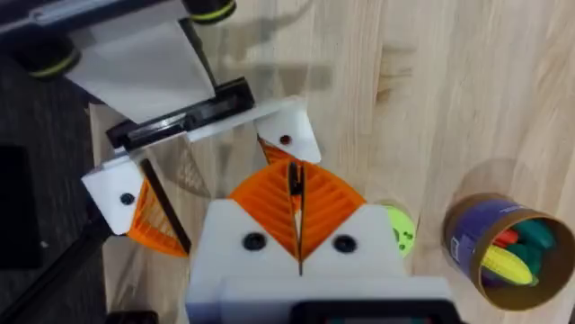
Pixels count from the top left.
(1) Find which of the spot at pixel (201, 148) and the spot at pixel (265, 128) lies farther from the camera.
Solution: Of the spot at pixel (201, 148) and the spot at pixel (265, 128), the one farther from the camera is the spot at pixel (201, 148).
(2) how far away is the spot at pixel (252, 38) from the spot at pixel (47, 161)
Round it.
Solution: The 3D distance between the spot at pixel (47, 161) and the spot at pixel (252, 38) comes to 117 cm.
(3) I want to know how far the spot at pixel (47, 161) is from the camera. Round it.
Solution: By my estimate, the spot at pixel (47, 161) is 119 cm from the camera.
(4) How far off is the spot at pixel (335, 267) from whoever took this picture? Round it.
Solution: The distance from the camera to the spot at pixel (335, 267) is 12 cm.
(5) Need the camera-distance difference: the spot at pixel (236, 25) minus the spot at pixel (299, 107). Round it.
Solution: The range offset of the spot at pixel (236, 25) beyond the spot at pixel (299, 107) is 15 cm.
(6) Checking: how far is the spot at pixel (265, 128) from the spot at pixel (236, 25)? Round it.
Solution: The distance separating the spot at pixel (265, 128) and the spot at pixel (236, 25) is roughly 21 cm.
